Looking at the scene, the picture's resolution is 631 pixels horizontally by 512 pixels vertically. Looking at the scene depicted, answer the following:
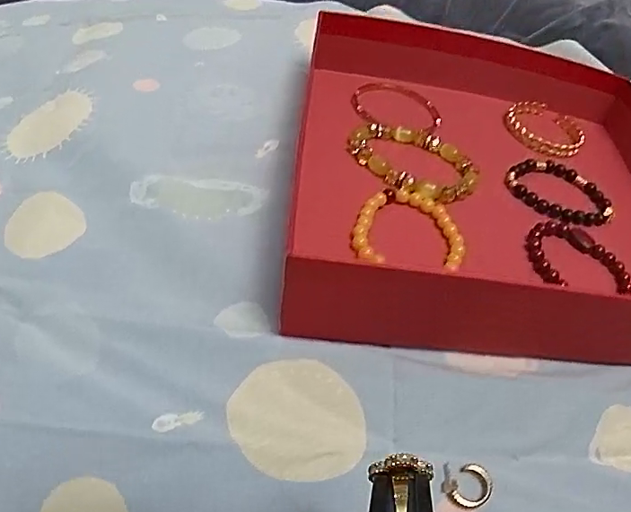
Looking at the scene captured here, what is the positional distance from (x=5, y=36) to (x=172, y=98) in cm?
22.3

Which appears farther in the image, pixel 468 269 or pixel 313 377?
pixel 468 269

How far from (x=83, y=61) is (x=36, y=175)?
0.14 metres

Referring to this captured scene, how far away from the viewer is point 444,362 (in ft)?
0.74

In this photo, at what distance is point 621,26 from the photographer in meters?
0.84

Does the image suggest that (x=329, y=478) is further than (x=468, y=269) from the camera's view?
No

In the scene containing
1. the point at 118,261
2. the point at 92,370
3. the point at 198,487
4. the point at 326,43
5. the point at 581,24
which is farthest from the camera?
the point at 581,24

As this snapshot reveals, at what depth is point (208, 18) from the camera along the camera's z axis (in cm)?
44.4

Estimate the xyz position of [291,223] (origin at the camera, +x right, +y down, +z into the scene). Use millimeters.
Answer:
(-9, -12, 204)

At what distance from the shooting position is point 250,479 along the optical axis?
0.612ft

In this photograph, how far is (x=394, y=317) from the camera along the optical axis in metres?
0.21

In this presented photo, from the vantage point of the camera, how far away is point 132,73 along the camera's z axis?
36.9cm

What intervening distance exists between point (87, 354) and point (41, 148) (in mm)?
157

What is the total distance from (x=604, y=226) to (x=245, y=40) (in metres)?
0.30

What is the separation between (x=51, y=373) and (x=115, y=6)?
0.38 metres

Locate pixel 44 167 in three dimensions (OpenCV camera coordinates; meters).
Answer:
(-0.158, -0.056, 0.292)

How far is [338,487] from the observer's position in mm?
187

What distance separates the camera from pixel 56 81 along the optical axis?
35.8cm

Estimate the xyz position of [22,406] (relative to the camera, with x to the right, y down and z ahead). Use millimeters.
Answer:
(-121, 55, 196)

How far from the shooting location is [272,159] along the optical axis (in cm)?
31.3

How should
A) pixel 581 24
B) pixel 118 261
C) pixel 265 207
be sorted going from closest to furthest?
1. pixel 118 261
2. pixel 265 207
3. pixel 581 24

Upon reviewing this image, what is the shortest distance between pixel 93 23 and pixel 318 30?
22.0cm

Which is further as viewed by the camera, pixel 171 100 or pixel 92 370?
pixel 171 100
